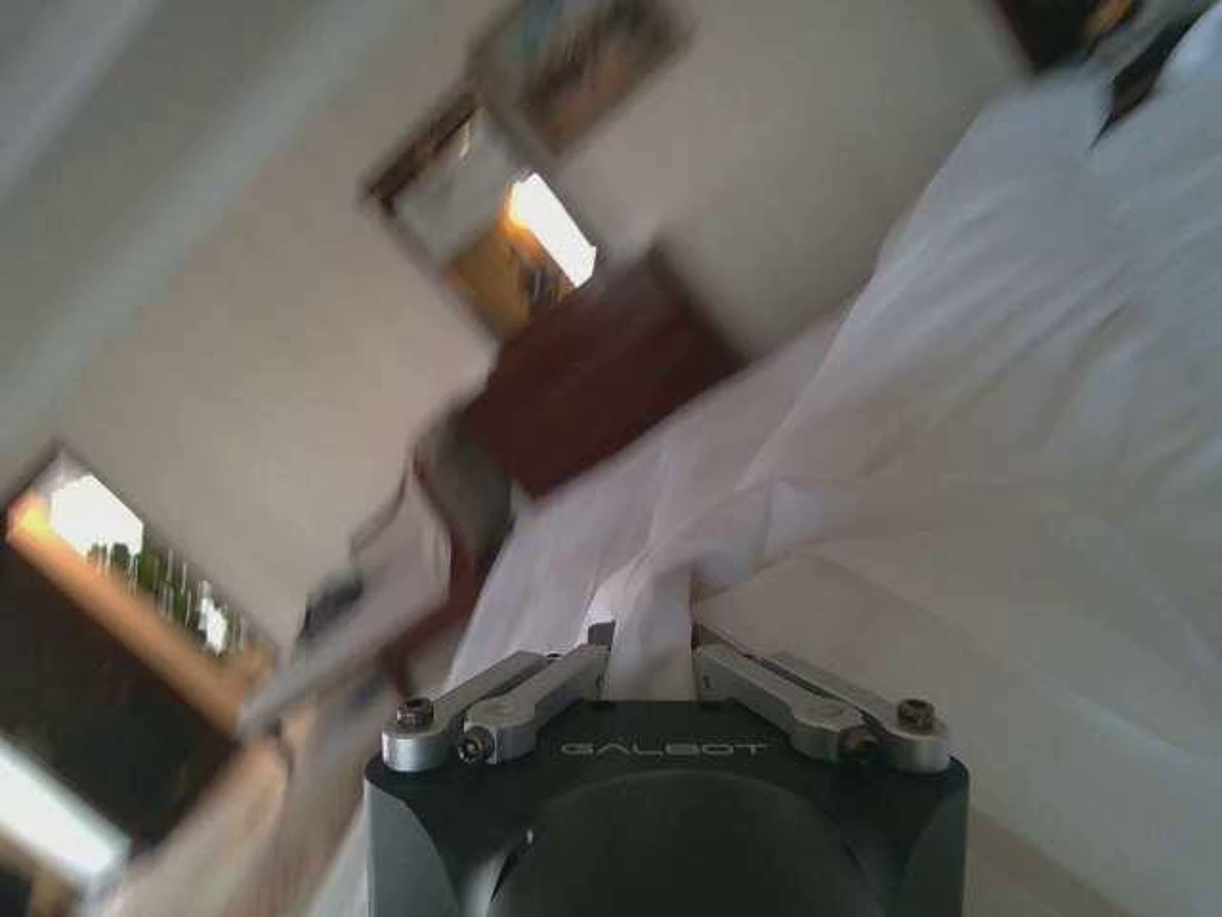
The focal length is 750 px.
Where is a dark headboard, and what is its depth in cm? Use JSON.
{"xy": [600, 367], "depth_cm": 306.8}
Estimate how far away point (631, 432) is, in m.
3.116
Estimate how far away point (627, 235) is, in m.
3.291
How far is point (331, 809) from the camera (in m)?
2.926
